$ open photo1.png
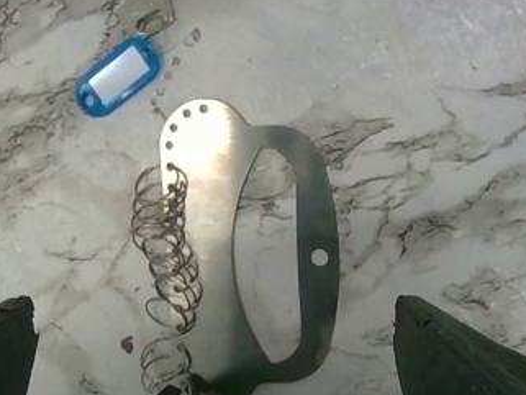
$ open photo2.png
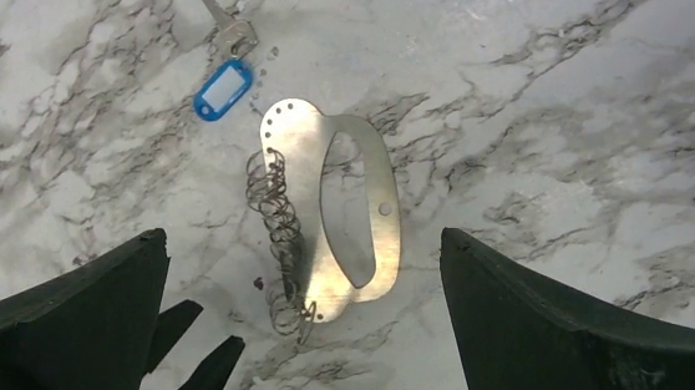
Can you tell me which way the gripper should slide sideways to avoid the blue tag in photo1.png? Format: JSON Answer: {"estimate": "right"}
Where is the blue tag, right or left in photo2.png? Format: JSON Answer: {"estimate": "left"}
